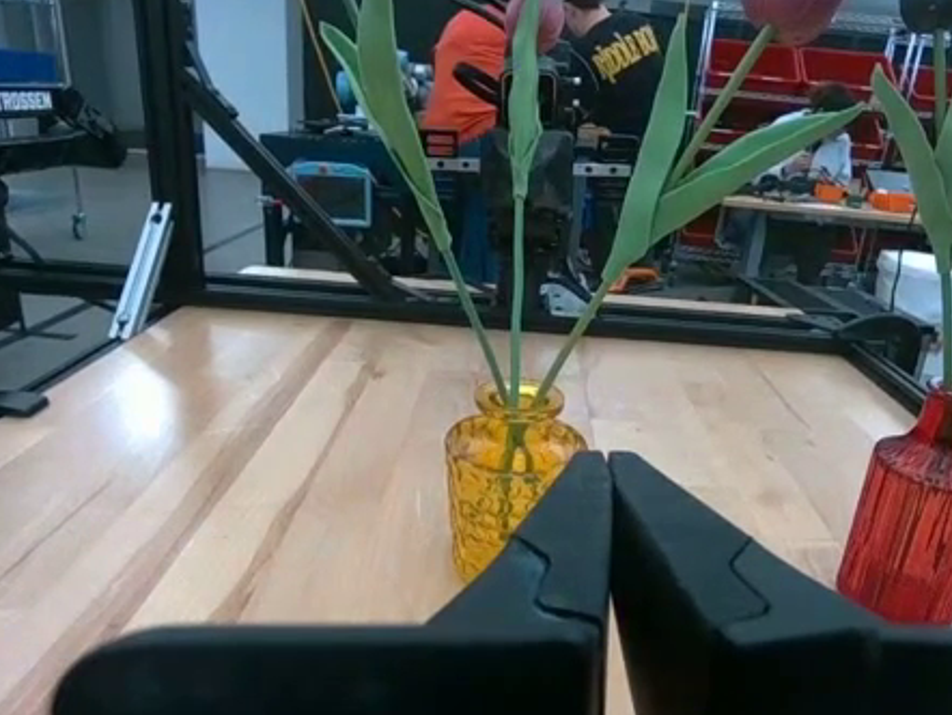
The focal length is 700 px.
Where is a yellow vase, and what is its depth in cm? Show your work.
Location: (511, 446)
Endpoints: (450, 515), (555, 390)
Span in the image = √((555 − 450)² + (515 − 390)²) = 163 px
Real span ≈ 8.2 cm
Distance = focal length × real span ÷ span in the image = 700 × 8.2 ÷ 163 = 35.2 cm
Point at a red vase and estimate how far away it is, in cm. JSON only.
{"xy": [933, 485], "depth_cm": 32.8}
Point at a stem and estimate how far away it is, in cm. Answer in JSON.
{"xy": [675, 181], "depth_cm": 28.7}
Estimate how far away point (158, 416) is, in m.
0.50
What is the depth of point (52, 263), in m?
0.78
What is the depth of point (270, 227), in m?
2.80
